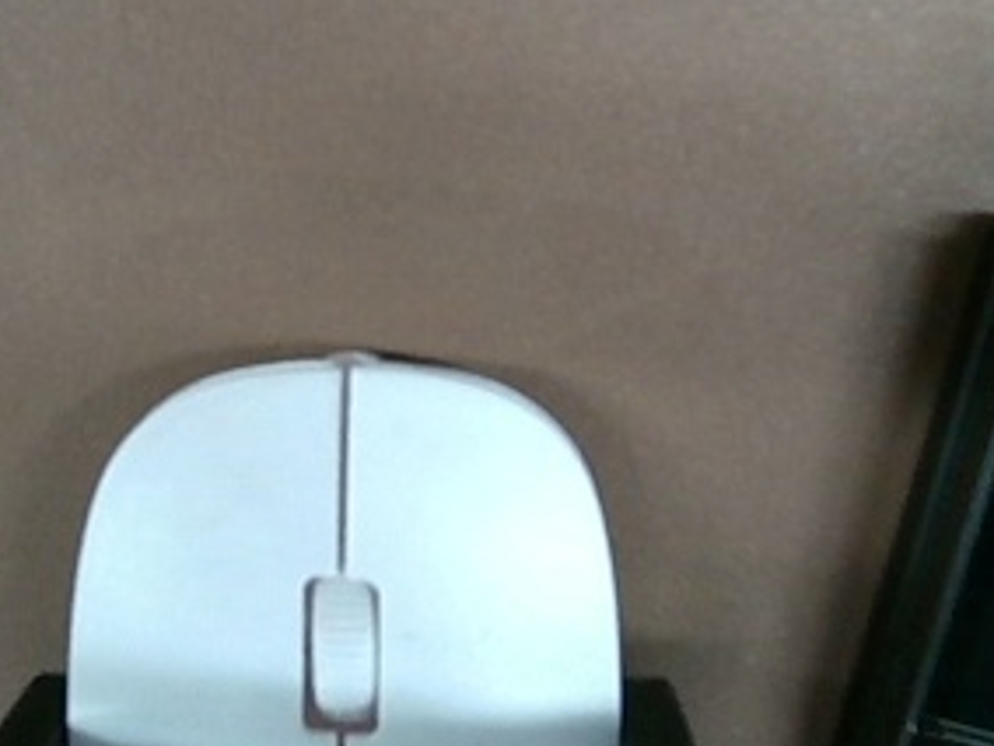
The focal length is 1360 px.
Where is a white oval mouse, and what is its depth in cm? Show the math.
Pixel: (341, 660)
Opposite edges: (71, 731), (617, 731)
Apparent size = 617 - 71 = 546 px
Physical size: about 5.7 cm
Depth = focal length * physical size / apparent size = 1360 * 5.7 / 546 = 14.2 cm
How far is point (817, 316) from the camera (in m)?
0.145
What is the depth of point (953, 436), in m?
0.142
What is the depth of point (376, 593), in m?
0.139
